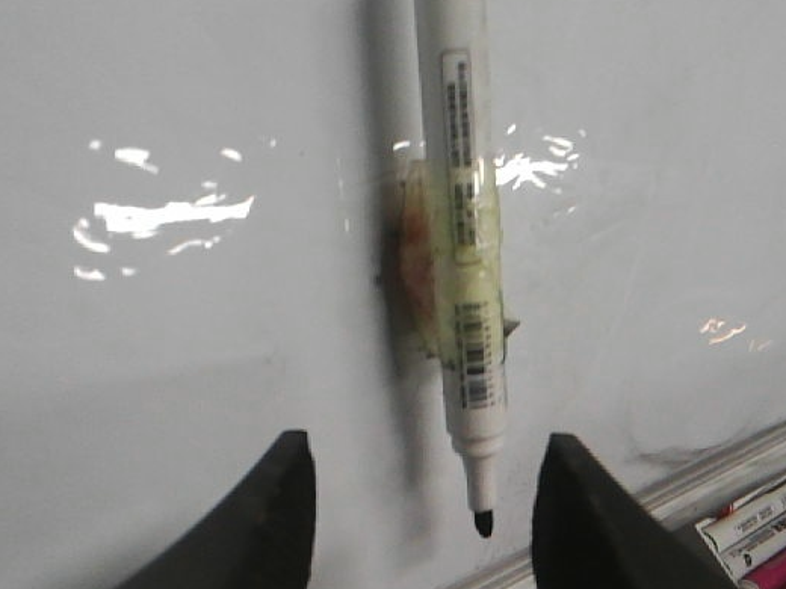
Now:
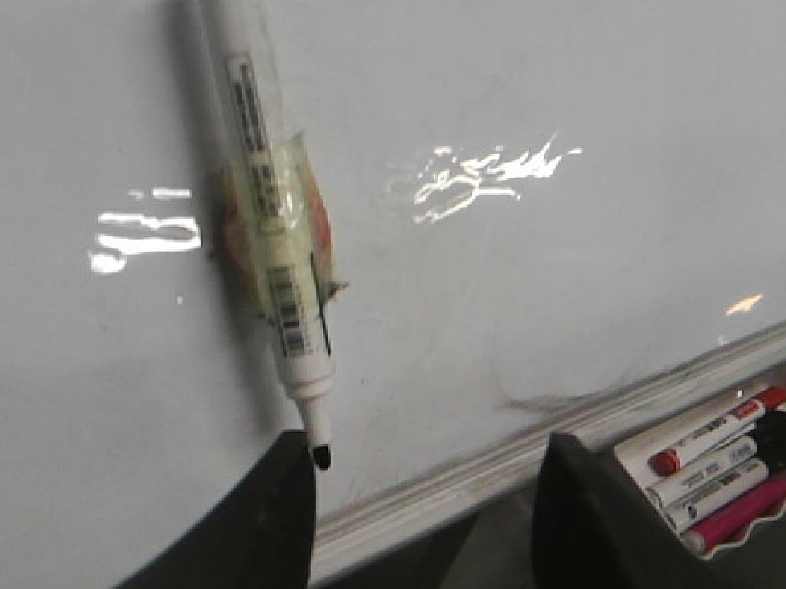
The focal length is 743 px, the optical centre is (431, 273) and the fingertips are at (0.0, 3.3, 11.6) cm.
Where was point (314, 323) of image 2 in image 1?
[498, 370]
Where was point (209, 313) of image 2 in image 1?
[370, 346]
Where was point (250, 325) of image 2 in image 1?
[407, 361]
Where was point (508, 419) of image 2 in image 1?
[636, 473]
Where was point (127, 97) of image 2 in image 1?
[310, 94]
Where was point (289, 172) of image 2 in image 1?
[492, 193]
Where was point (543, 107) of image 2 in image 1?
[698, 128]
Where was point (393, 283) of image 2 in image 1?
[545, 316]
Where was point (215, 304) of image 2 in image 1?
[377, 336]
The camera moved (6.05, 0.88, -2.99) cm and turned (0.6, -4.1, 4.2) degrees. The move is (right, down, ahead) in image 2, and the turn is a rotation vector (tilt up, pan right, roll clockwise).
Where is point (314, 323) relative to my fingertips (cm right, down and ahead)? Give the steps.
Same point in image 1: (498, 370)
Lens distortion: small
Corrected for the turn = (498, 370) rotated by (-0.6, 4.1, -4.2) degrees = (559, 372)
Shift in x = 559 − 314 = 245 px
Pixels from centre = 559 − 431 = 128 px
Depth = (focal length × move right − pixels from centre × move ahead) / shift = (743 × 6.05 − 128 × (-2.99)) / 245 = (4495.15 − (-382.72)) / 245 = 4877.87 / 245 = 19.9 cm
Right of the camera = (x − centre x) × depth / focal length = (314 − 431) × 19.9 / 743 = -3.1 cm
Down from the camera = (y − centre y) × depth / focal length = (323 − 273) × 19.9 / 743 = 1.3 cm
From the fingertips = (right, down, depth) − fingertips = (-3.1, 1.3, 19.9) − (0.0, 3.3, 11.6) = (-3.1, -2.0, 8.3) cm
Between the fingers? no
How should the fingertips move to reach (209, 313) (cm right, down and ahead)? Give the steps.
Same point in image 1: (370, 346)
Lens distortion: small
Corrected for the turn = (370, 346) rotated by (-0.6, 4.1, -4.2) degrees = (429, 356)
Shift in x = 429 − 209 = 220 px
Pixels from centre = 429 − 431 = -2 px
Depth = (focal length × move right − pixels from centre × move ahead) / shift = (743 × 6.05 − (-2) × (-2.99)) / 220 = (4495.15 − 5.98) / 220 = 4489.17 / 220 = 20.4 cm
Right of the camera = (x − centre x) × depth / focal length = (209 − 431) × 20.4 / 743 = -6.1 cm
Down from the camera = (y − centre y) × depth / focal length = (313 − 273) × 20.4 / 743 = 1.1 cm
From the fingertips = (right, down, depth) − fingertips = (-6.1, 1.1, 20.4) − (0.0, 3.3, 11.6) = (-6.1, -2.2, 8.8) cm
Between the fingers? no
